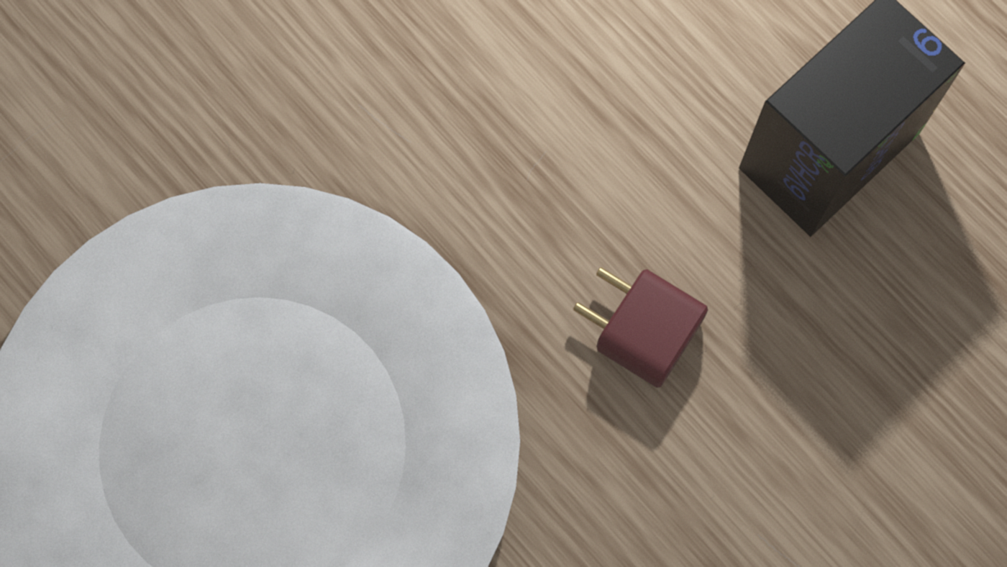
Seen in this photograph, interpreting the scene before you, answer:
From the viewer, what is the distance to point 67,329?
766 millimetres

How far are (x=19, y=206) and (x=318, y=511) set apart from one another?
196mm

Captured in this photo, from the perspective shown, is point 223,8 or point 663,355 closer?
point 663,355

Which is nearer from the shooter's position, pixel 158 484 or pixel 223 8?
pixel 158 484

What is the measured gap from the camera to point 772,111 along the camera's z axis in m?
0.72

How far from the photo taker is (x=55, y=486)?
74.9cm

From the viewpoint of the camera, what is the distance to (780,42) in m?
0.82

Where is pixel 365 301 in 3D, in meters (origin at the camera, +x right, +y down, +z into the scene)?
(-0.061, 0.008, 0.774)

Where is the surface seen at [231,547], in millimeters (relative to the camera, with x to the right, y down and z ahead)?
(-115, 112, 749)

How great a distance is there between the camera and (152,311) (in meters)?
0.77

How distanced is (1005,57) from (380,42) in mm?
290

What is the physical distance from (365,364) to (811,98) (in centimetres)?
22.3

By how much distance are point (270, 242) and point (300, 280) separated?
22 millimetres

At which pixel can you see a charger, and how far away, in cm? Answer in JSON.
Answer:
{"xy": [647, 325], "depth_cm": 75.6}

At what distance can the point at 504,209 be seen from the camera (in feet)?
2.61

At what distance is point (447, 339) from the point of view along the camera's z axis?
30.15 inches

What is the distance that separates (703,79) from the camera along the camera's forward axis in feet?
2.67
